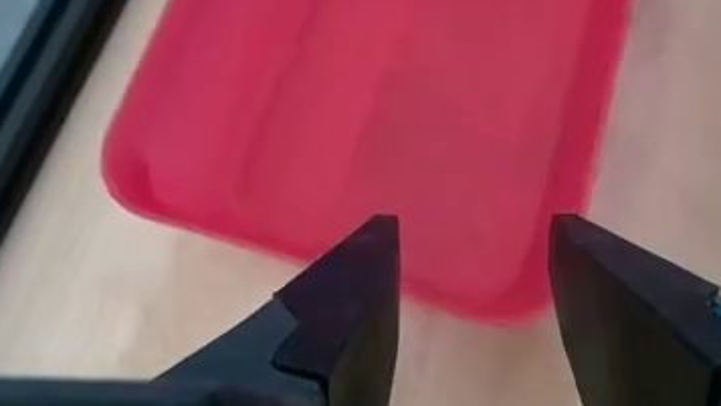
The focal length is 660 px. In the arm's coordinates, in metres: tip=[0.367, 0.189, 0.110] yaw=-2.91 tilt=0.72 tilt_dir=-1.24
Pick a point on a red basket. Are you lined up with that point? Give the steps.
Red basket: at (415, 53)
Going straight down, the gripper lands at: (483, 319)
Offset right in the image ~ -0.022 m
Offset up in the image ~ 0.095 m
Image right, in the arm's axes = (cos(yaw), sin(yaw)) = (cos(-2.91), sin(-2.91)) = (-0.973, -0.230)
Image up, in the arm's axes = (-sin(yaw), cos(yaw)) = (0.230, -0.973)
Move = offset right * image right + offset up * image up = -0.022 * (-0.973, -0.230) + 0.095 * (0.230, -0.973) = (0.043, -0.087) m
Goal = tip + move = (0.367, 0.189) + (0.043, -0.087) = (0.410, 0.102) m
Length of the move = sqrt(0.043**2 + (-0.087)**2) = 0.097 m
Lined up (within 0.02 m)? 0.097 >= 0.02, so no
